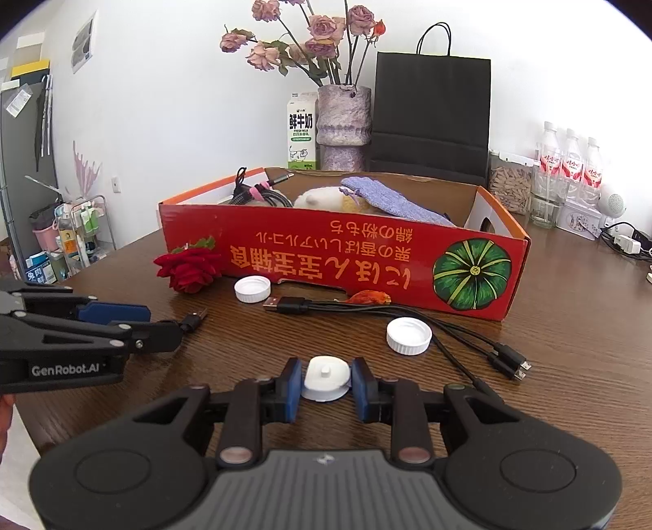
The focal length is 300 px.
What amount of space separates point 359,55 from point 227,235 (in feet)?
2.030

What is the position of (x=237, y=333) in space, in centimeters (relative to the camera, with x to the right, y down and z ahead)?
(-6.4, 2.7, 20.9)

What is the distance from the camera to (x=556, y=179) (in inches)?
17.69

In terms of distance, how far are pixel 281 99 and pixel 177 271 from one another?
2.451ft

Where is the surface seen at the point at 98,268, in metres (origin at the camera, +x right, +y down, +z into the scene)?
(-0.299, -0.035, 0.314)

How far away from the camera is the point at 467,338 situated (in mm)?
203

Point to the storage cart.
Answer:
(81, 232)

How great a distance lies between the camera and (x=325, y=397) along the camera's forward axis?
0.145 metres

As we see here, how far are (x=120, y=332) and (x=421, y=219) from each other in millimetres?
264

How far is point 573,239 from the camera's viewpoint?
0.430 m

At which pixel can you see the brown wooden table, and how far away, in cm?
(570,367), 16.6 cm

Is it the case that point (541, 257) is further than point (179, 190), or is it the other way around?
point (179, 190)

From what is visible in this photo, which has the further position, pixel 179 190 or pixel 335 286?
pixel 179 190

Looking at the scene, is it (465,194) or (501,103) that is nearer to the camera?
(465,194)

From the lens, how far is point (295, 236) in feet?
0.754

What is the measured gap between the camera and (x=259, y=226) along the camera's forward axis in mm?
234

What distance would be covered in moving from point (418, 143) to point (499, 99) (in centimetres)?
25.6

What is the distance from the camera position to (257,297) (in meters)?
0.239

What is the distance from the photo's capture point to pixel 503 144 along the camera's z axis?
1.849 ft
